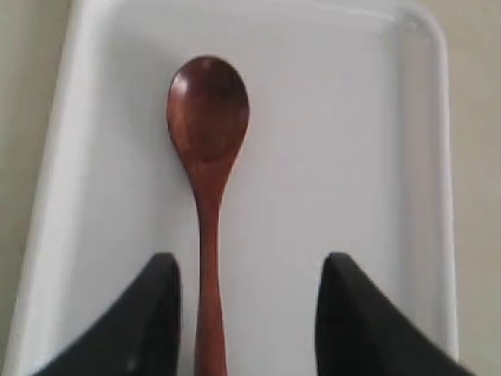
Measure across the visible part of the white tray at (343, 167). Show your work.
Real size ≈ 19.5 cm
Edges: (39, 185), (452, 246)
Size in pixels = √((452 - 39)² + (246 - 185)²) = 417 px
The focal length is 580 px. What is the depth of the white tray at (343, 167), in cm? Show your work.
Depth = focal length × real size / size in pixels = 580 × 19.5 / 417 = 27.1 cm
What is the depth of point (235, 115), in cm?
28.0
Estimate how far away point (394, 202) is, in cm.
29.2
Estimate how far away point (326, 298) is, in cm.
11.3
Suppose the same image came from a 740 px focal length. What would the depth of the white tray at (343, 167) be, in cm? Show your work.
Depth = focal length × real size / size in pixels = 740 × 19.5 / 417 = 34.6 cm
